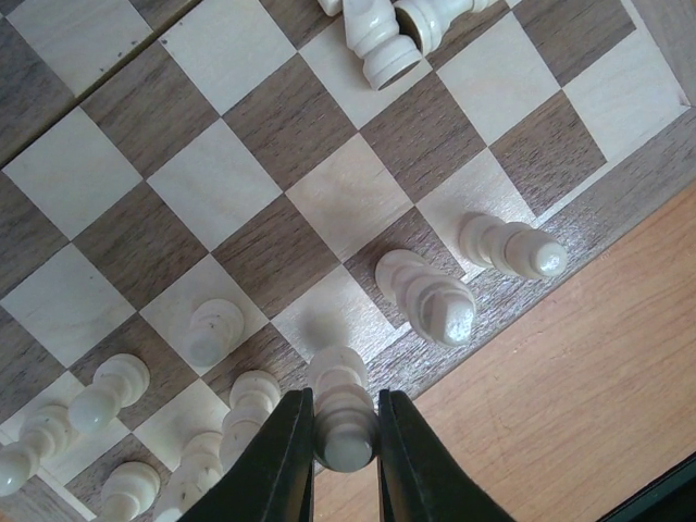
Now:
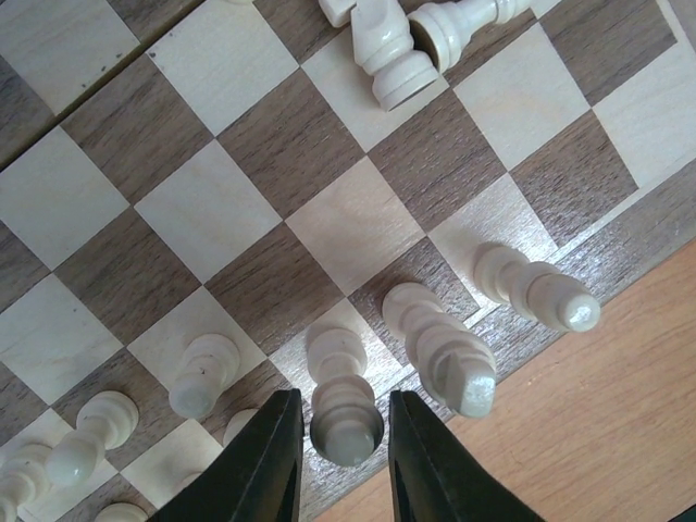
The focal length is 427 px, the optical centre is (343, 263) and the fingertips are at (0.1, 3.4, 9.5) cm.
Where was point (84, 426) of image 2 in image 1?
[102, 381]
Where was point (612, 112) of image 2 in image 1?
[581, 92]
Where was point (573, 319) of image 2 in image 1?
[545, 266]
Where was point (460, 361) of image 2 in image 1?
[443, 296]
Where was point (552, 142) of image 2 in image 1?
[527, 119]
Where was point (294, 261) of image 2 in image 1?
[293, 230]
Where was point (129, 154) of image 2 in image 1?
[143, 132]
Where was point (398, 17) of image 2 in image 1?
[385, 5]
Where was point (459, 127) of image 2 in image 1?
[442, 106]
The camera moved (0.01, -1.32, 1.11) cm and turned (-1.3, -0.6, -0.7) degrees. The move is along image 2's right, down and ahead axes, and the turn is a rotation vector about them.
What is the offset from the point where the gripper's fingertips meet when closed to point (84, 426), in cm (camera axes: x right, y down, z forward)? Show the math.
Same point in image 1: (102, 381)
Lens distortion: small
Corrected for the turn = (102, 381) rotated by (1.3, 0.6, 0.7) degrees = (108, 367)
Parallax in y = 367 - 426 = -59 px
Pixels from centre = 367 - 263 = 104 px
Depth = (focal length × move down - pixels from centre × move ahead) / parallax = (427 × (-1.32) - 104 × 1.11) / (-59) = (-563.64 - 115.44) / (-59) = -679.08 / (-59) = 11.5 cm
Right of the camera ≈ -7.1 cm
Down from the camera ≈ 4.5 cm
Offset = (right, down, depth) - fingertips = (-7.1, 4.5, 11.5) - (0.1, 3.4, 9.5) = (-7.2, 1.1, 2.0) cm
Is that point where the fingertips would close? no
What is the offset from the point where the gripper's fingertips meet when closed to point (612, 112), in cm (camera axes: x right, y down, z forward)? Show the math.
Same point in image 1: (581, 92)
Lens distortion: small
Corrected for the turn = (581, 92) rotated by (1.3, 0.6, 0.7) degrees = (591, 83)
Parallax in y = 83 - 112 = -29 px
Pixels from centre = 83 - 263 = -180 px
Depth = (focal length × move down - pixels from centre × move ahead) / parallax = (427 × (-1.32) - (-180) × 1.11) / (-29) = (-563.64 - (-199.8)) / (-29) = -363.84 / (-29) = 12.5 cm
Right of the camera ≈ 8.0 cm
Down from the camera ≈ -4.5 cm
Offset = (right, down, depth) - fingertips = (8.0, -4.5, 12.5) - (0.1, 3.4, 9.5) = (7.9, -7.9, 3.0) cm
Is that point where the fingertips would close? no
